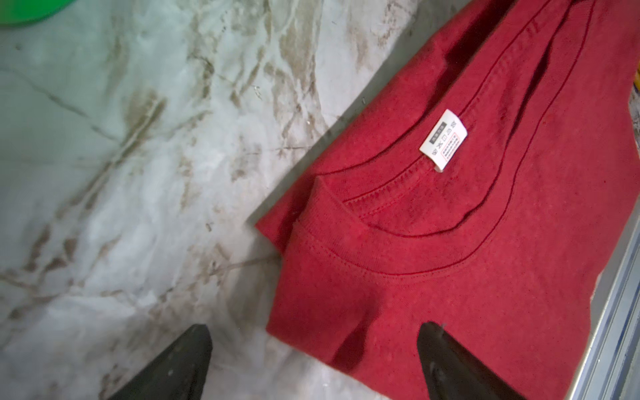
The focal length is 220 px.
The camera is separated from the dark red t-shirt at (450,242) by 127 mm.
The camera sees pixel (128,261) at a depth of 90 mm.
Looking through the camera, pixel (374,32) is about 130 mm away.
Pixel (371,124) has a depth from the camera of 116 mm.
From the viewpoint of this photo, pixel (91,359) is 85 mm away.
